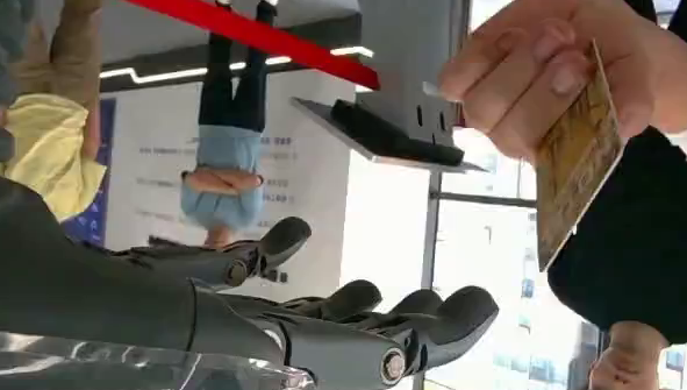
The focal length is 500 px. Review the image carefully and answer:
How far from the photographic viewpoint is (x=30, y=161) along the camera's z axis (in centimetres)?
218.1

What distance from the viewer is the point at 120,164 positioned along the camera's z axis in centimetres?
514.8

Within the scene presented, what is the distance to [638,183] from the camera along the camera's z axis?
1.23 metres

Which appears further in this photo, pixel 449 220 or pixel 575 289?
pixel 449 220

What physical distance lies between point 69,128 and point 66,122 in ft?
0.09

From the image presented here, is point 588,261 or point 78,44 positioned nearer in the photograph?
point 588,261

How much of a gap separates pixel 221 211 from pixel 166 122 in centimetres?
226.2

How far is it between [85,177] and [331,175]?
1.50 meters

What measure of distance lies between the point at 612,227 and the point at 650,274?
0.14 m

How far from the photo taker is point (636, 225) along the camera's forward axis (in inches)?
48.24

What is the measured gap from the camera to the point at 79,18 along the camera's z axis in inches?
91.70

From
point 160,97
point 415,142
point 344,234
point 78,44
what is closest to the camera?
point 415,142

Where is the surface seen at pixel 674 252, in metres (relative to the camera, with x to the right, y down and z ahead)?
(0.793, 0.136, 1.182)

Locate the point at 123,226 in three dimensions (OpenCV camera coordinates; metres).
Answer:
(-2.200, 0.311, 5.087)

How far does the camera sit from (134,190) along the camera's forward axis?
16.308ft

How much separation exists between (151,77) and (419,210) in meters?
2.89

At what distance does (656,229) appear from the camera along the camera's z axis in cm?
120.2

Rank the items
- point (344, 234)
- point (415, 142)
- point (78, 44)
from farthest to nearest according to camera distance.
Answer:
point (344, 234)
point (78, 44)
point (415, 142)

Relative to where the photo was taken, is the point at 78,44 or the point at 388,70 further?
the point at 78,44

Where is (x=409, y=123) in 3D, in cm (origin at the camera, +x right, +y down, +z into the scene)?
(15.7, -16.8, 118.1)

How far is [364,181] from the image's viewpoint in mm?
3382

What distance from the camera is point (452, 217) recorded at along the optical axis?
3935mm

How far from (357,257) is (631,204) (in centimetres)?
229.8
